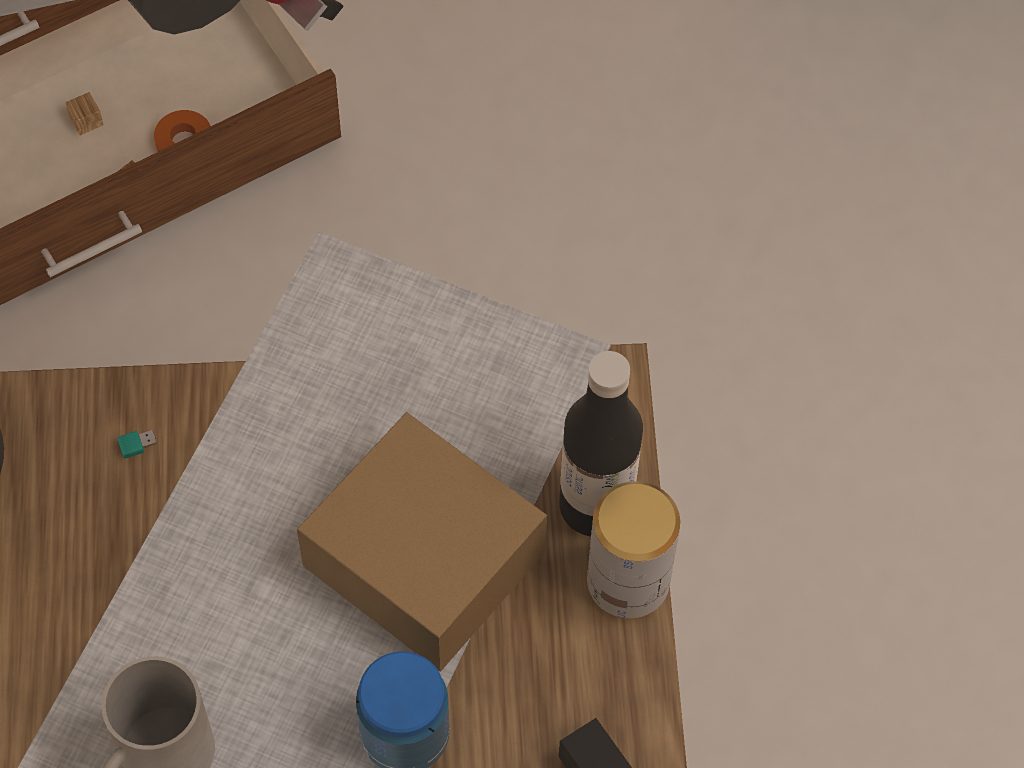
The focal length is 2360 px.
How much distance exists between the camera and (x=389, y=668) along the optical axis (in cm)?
174.7

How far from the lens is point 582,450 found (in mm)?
1780

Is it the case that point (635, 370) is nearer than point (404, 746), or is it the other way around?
point (404, 746)

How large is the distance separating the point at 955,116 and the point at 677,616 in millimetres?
775

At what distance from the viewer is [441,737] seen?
1774 mm

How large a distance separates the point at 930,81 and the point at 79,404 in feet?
4.702

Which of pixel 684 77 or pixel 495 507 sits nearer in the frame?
pixel 495 507

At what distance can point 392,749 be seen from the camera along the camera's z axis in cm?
175.2

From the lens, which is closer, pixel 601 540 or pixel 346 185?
pixel 601 540

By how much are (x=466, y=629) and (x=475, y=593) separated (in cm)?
4.8

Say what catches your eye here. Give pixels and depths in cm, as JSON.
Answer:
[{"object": "can", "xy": [632, 549], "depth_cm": 176.5}, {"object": "bottle", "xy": [599, 441], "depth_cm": 176.7}]

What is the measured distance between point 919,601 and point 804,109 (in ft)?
2.217

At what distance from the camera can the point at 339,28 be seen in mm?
3030

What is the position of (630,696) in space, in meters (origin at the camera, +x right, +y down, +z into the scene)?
(0.092, 0.244, 1.840)

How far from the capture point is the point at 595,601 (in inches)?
73.62

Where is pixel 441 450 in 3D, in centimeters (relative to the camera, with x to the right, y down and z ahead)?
(-5.5, 5.2, 185.5)

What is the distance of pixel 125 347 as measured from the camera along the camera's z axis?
9.218 ft

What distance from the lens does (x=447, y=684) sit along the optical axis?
184.2 centimetres
